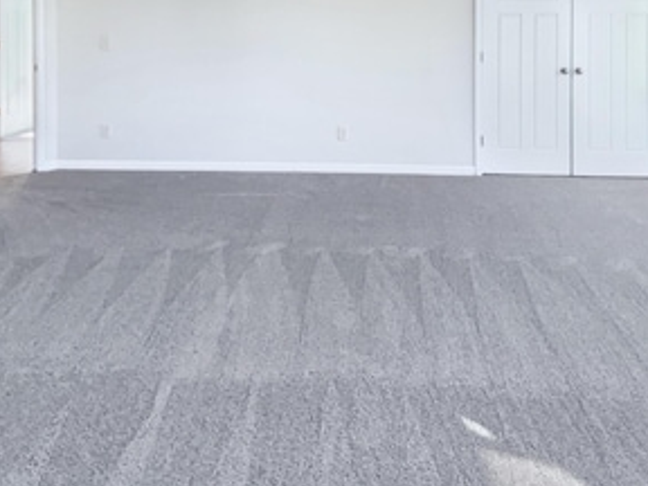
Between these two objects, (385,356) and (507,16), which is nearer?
(385,356)

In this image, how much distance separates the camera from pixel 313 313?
10.7 ft

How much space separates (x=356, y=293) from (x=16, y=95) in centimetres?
697

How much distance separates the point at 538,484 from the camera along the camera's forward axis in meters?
2.01

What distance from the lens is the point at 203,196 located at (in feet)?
18.2

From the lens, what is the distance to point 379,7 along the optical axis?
613 cm

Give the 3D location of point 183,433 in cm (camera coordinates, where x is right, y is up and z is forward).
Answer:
(-42, -57, 230)

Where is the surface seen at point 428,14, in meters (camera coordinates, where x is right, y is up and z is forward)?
(0.92, 2.01, 6.10)

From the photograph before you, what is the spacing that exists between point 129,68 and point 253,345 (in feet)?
14.1

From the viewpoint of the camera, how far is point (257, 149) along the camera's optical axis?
256 inches

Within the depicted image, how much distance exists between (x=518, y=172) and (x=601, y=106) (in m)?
0.91

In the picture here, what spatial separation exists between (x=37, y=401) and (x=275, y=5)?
459 centimetres

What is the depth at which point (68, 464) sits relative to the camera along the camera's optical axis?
214cm

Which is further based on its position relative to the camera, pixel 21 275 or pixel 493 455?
pixel 21 275

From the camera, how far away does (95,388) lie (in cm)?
259

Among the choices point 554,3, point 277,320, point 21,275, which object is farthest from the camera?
point 554,3

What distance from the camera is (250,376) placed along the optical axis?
2666 millimetres

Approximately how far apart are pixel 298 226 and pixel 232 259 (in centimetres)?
79

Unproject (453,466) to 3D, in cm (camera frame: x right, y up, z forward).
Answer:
(37, -62, 211)

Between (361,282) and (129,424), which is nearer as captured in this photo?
(129,424)

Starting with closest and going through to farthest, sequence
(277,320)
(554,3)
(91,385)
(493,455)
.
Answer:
(493,455)
(91,385)
(277,320)
(554,3)

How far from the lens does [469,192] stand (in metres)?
5.64

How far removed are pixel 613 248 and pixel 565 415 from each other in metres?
2.06
